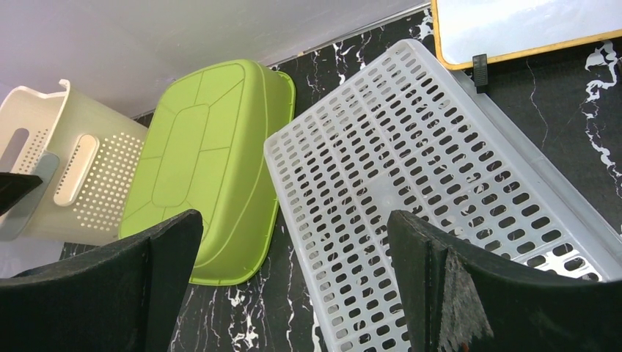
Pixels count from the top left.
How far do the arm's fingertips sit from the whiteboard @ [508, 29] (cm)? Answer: 30.9 centimeters in a straight line.
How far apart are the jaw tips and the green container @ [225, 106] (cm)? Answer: Something like 34.6 centimeters.
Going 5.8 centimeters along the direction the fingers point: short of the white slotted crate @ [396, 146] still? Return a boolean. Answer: True
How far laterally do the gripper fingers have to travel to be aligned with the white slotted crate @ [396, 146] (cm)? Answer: Roughly 8.3 centimeters right for the white slotted crate @ [396, 146].
